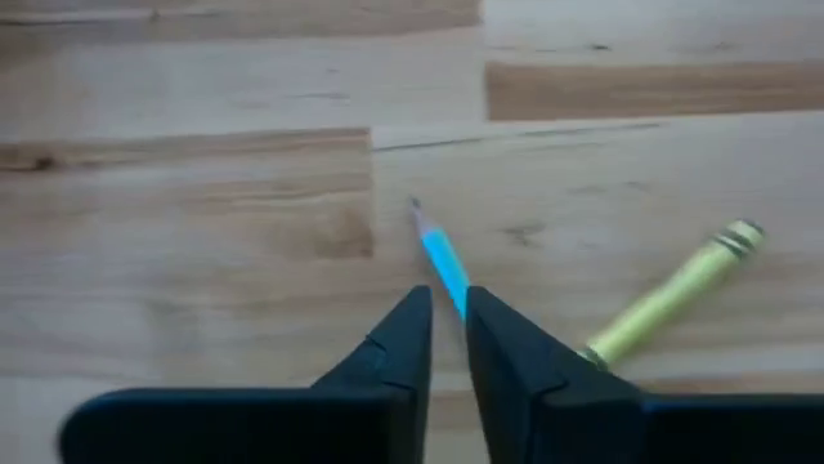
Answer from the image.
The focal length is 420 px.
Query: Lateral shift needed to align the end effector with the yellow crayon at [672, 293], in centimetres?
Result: 7 cm to the right
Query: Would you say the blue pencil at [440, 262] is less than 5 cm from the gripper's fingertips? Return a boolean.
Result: true
